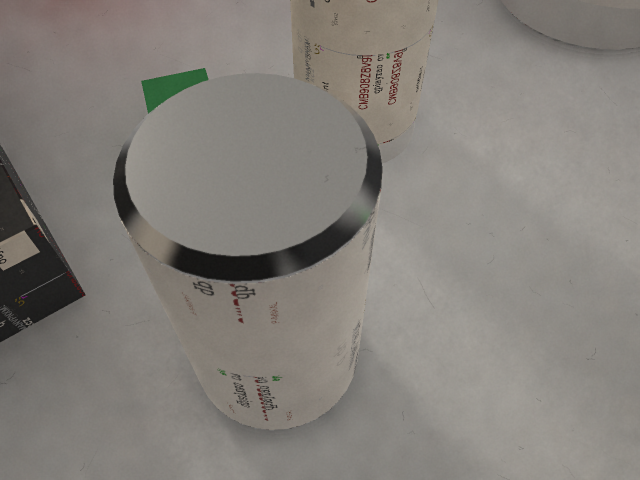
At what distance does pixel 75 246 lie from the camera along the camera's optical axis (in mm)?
272

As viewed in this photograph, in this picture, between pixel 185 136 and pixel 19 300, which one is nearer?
pixel 185 136

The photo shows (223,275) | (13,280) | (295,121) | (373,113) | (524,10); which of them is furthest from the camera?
(524,10)

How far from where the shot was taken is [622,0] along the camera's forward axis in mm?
320

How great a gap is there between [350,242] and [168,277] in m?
0.04

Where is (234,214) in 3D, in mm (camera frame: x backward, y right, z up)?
(-131, -19, 6)

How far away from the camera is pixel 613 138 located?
31.0cm

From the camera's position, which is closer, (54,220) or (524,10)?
(54,220)

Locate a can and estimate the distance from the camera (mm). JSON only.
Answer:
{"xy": [257, 238], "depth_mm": 128}

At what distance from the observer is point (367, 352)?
24.3cm

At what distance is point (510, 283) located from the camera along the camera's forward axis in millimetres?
261

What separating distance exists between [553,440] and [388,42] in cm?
16.8

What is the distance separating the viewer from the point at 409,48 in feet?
0.80

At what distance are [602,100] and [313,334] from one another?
0.828ft

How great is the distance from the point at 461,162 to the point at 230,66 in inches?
5.71

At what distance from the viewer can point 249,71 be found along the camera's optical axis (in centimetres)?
33.9

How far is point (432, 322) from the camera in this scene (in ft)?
0.82

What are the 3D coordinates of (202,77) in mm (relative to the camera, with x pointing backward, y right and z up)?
(-289, -58, 80)
